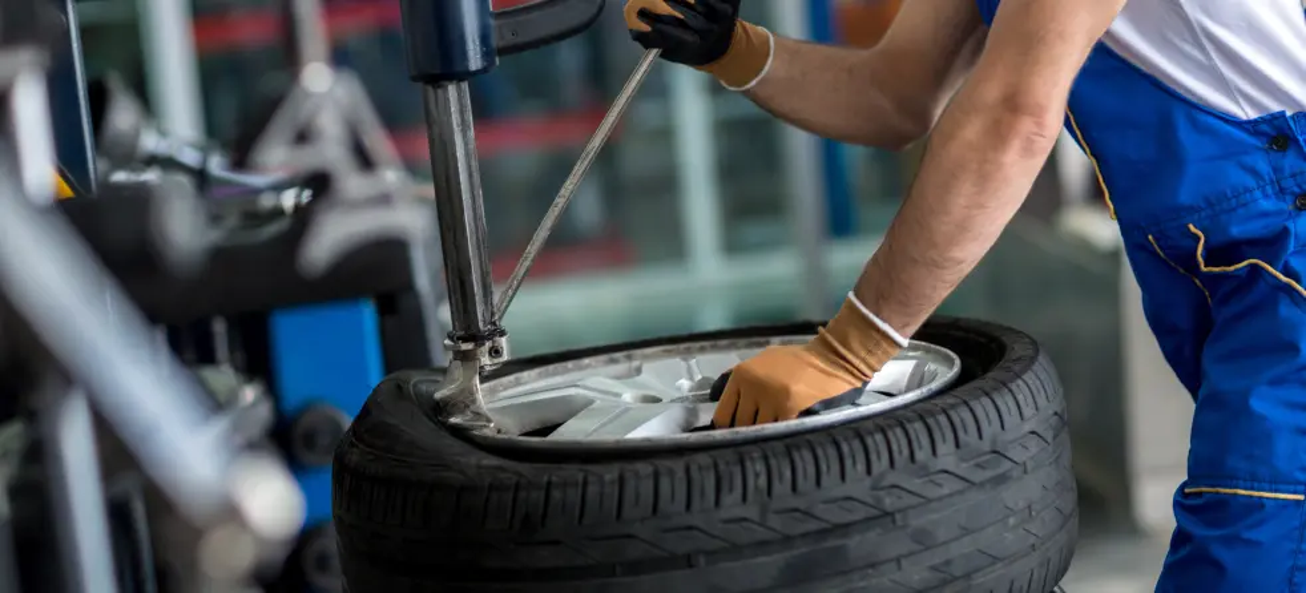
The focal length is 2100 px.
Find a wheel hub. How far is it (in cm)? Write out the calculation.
Position in the image: (676, 395)
Opposite edges: (488, 411), (959, 371)
Size in pixels = √((959 − 488)² + (411 − 371)²) = 473 px
Physical size ≈ 47.1 cm
Depth = focal length × physical size ÷ size in pixels = 2100 × 47.1 ÷ 473 = 209.1 cm
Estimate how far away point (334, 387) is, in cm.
291.5
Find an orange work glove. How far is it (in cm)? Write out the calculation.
Position in the image: (809, 370)
Opposite edges: (712, 419), (891, 330)
Size in pixels = √((891 − 712)² + (419 − 330)²) = 200 px
Physical size ≈ 18.2 cm
Depth = focal length × physical size ÷ size in pixels = 2100 × 18.2 ÷ 200 = 191.1 cm
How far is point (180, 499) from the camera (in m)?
2.01
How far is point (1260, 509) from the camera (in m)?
2.03
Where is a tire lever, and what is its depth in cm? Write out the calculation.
Position in the image: (575, 180)
Opposite edges: (495, 318), (652, 49)
Size in pixels = √((652 − 495)² + (318 − 49)²) = 311 px
Physical size ≈ 29.1 cm
Depth = focal length × physical size ÷ size in pixels = 2100 × 29.1 ÷ 311 = 196.5 cm
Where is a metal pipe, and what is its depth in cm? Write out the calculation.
Position in the image: (459, 208)
Opposite edges: (443, 83), (475, 335)
Size in pixels = √((475 − 443)² + (335 − 83)²) = 254 px
Physical size ≈ 22.0 cm
Depth = focal length × physical size ÷ size in pixels = 2100 × 22.0 ÷ 254 = 181.9 cm
